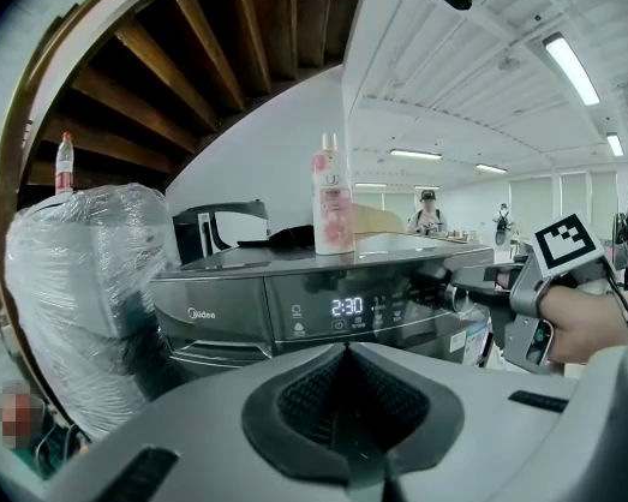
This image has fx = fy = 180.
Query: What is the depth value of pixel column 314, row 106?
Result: approximately 141.1 cm
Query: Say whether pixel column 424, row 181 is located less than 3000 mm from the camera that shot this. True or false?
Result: false
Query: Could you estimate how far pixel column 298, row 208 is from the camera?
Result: approximately 158.9 cm
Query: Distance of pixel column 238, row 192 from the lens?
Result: approximately 151.5 cm
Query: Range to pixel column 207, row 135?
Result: approximately 134.5 cm
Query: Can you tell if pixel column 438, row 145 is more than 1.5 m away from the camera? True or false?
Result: true
